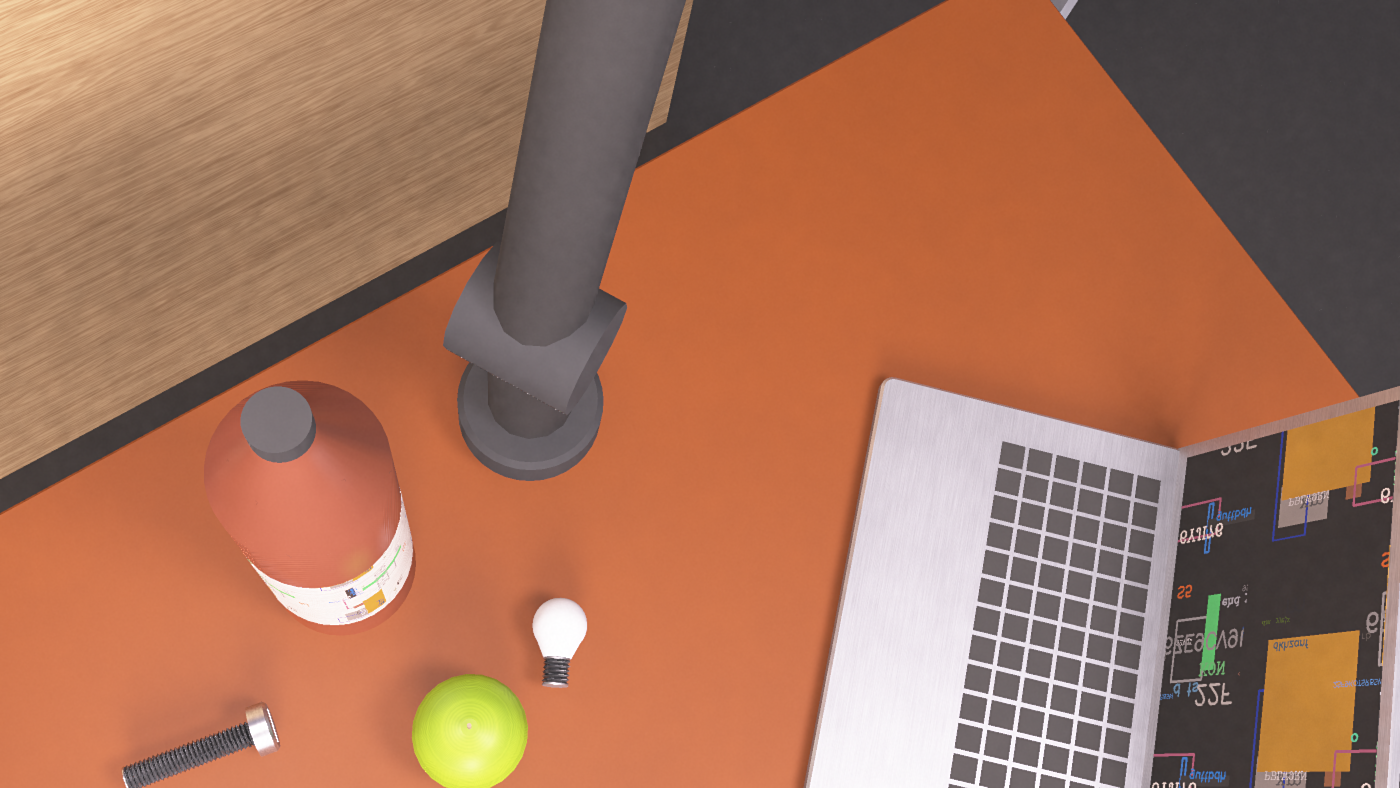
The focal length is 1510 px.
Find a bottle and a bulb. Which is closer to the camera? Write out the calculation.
Bottle: pixel (314, 504), depth: about 69.1 cm
Bulb: pixel (558, 637), depth: about 91.7 cm
Comparison: 69.1 < 91.7
Closer: bottle
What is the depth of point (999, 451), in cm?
101.1
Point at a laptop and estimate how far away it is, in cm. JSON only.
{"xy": [1116, 604], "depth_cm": 98.7}
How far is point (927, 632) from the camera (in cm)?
96.6
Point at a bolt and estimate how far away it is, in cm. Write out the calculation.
Location: (207, 749)
Endpoints: (124, 780), (274, 724)
Apparent size = sqrt((274 - 124)^2 + (780 - 724)^2) = 160 px
Actual size: about 8.9 cm
Distance = focal length * actual size / apparent size = 1510 * 8.9 / 160 = 84.0 cm
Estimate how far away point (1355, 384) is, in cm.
201.5
